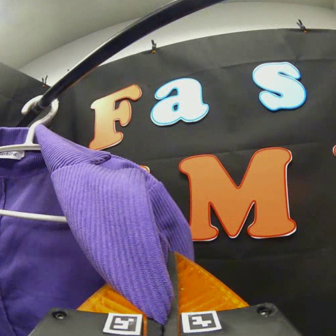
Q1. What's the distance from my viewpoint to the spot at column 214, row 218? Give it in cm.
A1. 68.9 cm.

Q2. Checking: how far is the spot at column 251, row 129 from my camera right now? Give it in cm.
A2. 70.9 cm.

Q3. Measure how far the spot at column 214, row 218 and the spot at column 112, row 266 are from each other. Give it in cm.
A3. 63.6 cm.

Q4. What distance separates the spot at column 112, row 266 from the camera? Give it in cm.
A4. 9.6 cm.

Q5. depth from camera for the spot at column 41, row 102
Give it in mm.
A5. 261 mm.

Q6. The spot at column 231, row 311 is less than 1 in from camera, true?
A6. No.

